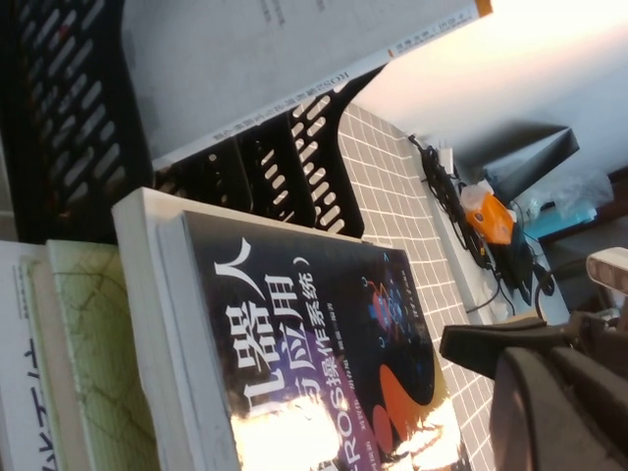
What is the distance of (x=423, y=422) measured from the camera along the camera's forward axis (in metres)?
0.398

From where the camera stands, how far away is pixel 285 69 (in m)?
0.279

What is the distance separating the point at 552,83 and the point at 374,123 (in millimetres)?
381

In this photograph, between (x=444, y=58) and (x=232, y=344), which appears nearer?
(x=232, y=344)

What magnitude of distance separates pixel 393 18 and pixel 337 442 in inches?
8.06

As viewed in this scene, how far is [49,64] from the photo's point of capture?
34.9 centimetres

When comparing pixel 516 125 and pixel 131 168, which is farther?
pixel 516 125

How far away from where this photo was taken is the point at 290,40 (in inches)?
10.95

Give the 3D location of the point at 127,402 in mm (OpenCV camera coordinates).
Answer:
(-81, 70, 263)

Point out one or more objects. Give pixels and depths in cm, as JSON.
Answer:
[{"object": "white book", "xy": [19, 392], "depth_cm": 24.6}]

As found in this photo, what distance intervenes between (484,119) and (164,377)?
1103 millimetres

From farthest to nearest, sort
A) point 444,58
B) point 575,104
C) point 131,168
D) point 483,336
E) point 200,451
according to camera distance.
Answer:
point 575,104, point 444,58, point 483,336, point 131,168, point 200,451

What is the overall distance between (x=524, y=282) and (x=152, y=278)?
4.327 ft

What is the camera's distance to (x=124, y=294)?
28.5 cm

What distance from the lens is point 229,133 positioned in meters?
0.301

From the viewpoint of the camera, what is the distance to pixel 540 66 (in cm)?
103.6

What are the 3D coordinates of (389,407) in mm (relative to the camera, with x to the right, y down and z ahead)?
(48, 100, 363)

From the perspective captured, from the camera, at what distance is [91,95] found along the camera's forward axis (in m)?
0.325
